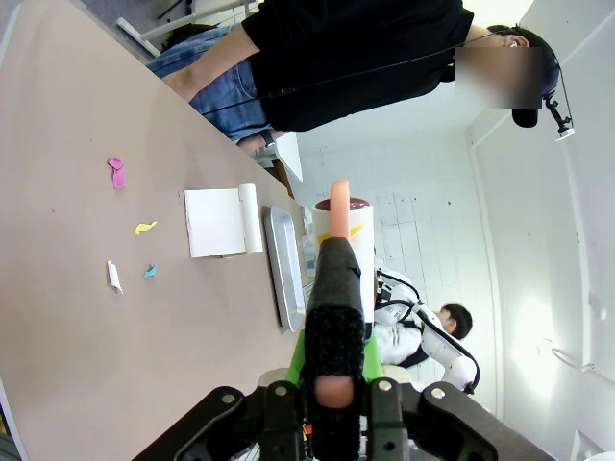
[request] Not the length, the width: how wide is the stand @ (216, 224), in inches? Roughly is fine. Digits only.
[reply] 4
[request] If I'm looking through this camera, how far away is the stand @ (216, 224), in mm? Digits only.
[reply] 515
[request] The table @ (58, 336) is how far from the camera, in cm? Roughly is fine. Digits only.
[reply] 23
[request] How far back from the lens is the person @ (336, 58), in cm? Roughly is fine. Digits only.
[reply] 67
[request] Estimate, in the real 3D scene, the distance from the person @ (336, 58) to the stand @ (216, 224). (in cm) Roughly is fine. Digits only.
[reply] 44
